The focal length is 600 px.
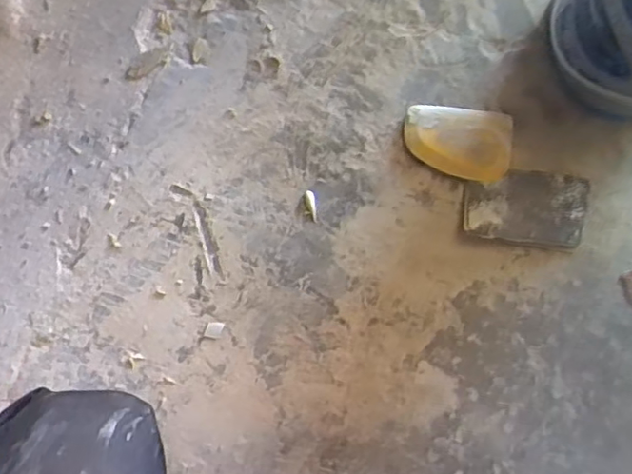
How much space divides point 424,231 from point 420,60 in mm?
163

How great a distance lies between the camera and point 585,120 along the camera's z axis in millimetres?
553

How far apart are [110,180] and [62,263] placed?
9.2 cm

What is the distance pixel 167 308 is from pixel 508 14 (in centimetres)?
42.9

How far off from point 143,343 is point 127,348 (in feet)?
0.05

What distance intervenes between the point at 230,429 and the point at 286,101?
31.7 centimetres

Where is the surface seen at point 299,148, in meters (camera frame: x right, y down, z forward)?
(-0.016, -0.085, 0.570)

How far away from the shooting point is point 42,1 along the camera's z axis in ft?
1.87

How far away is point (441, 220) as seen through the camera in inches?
22.28

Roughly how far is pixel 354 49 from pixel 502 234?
22.3 cm

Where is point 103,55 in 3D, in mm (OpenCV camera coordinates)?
(-204, -173, 572)

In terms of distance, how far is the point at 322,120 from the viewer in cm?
56.9

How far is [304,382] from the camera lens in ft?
1.86

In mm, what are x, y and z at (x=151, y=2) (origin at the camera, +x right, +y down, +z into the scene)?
(-158, -225, 573)

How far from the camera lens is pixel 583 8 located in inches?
19.27

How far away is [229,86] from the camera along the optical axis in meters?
0.57

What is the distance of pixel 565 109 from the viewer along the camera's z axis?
0.55 metres

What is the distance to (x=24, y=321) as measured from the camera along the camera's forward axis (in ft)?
1.87
